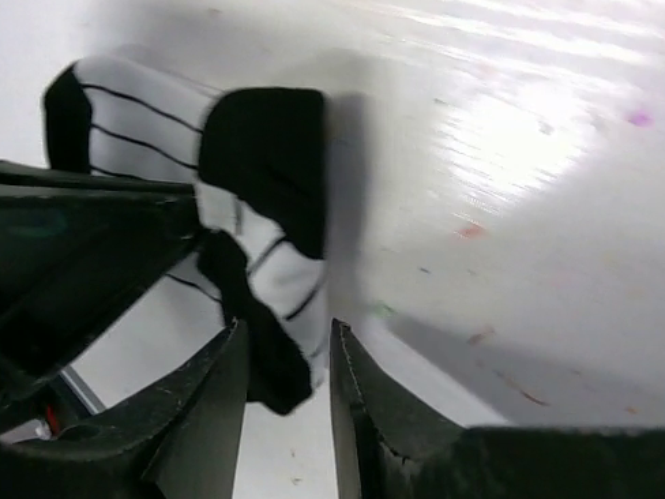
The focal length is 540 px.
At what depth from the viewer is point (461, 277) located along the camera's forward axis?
0.438 ft

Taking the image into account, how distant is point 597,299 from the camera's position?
11.2 cm

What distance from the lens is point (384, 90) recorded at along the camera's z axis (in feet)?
0.433

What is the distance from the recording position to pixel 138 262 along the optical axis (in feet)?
0.566

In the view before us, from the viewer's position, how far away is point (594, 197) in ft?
0.350

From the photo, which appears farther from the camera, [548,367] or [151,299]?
[151,299]

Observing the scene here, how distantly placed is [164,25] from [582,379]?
0.553 feet

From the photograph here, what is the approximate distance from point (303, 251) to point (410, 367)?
4.6 centimetres

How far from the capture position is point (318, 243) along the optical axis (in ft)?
0.483

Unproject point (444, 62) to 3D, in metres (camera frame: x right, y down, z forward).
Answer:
(0.024, -0.041, 0.119)

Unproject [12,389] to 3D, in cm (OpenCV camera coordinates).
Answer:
(-10.0, 4.4, 16.0)

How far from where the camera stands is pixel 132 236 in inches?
6.68

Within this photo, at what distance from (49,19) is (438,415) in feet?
0.834

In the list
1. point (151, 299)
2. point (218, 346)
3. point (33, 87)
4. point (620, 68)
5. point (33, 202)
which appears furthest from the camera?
point (33, 87)

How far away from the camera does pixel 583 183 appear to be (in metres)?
0.107

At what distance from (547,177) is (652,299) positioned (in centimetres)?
3.1

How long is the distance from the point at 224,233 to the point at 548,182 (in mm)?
97

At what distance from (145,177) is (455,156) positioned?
13.8 cm

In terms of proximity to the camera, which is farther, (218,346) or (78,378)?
(78,378)

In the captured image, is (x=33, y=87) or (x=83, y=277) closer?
(x=83, y=277)

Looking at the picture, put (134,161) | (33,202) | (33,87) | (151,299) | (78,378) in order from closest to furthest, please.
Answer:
(33,202), (134,161), (151,299), (33,87), (78,378)

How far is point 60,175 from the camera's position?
17.4cm

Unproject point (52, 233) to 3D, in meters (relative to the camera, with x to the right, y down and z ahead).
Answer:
(-0.086, -0.005, 0.160)
